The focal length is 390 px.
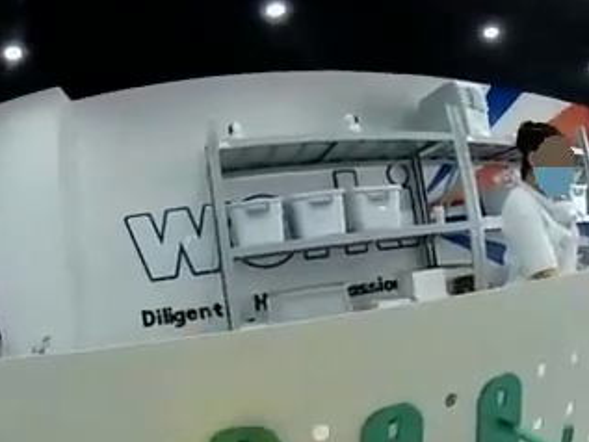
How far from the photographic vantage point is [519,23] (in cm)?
263.5

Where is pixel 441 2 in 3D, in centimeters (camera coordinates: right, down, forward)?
(113.1, -167.3, 248.6)

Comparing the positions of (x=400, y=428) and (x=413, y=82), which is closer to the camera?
(x=400, y=428)

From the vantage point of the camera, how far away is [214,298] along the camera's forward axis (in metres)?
2.46

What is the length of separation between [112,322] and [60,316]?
1.222 feet

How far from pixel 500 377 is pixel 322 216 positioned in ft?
6.45

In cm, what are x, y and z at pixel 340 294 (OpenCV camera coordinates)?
(26.3, 40.4, 216.3)

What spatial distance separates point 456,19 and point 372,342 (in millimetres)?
3292

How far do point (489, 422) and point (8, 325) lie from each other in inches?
103.22

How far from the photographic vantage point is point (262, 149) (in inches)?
84.76

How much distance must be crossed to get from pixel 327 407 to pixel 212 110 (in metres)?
2.74

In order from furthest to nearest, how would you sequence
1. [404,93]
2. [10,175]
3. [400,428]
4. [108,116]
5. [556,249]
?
[404,93] > [108,116] > [10,175] > [556,249] > [400,428]

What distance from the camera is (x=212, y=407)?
0.11m

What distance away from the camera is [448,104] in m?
2.55

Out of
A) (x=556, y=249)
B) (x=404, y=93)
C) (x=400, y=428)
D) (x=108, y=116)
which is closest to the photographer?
(x=400, y=428)

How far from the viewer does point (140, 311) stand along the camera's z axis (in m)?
2.35

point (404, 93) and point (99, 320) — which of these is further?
point (404, 93)

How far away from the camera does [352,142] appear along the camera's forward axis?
228.2 cm

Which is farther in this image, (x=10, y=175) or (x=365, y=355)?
(x=10, y=175)

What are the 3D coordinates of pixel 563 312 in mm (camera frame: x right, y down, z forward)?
(124, 34, 145)

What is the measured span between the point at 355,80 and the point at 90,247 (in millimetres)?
2298

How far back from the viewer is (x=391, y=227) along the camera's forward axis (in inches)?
84.29

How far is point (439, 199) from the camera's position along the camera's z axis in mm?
2782
